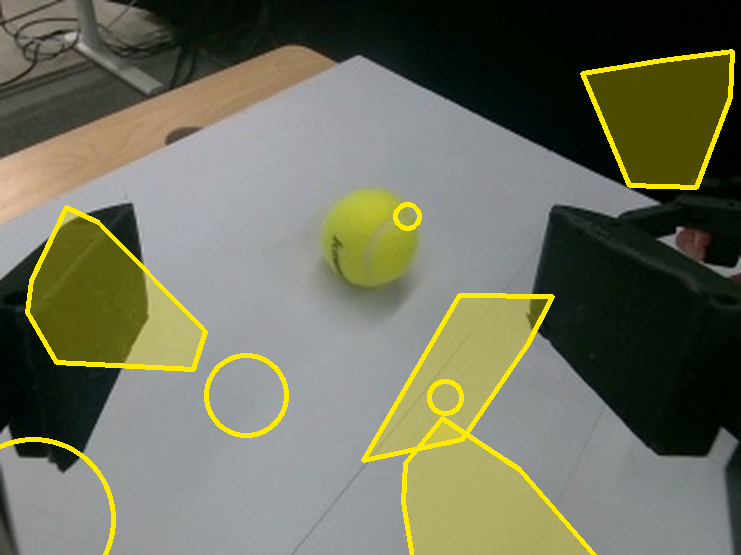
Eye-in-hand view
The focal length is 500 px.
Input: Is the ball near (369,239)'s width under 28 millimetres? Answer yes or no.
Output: No
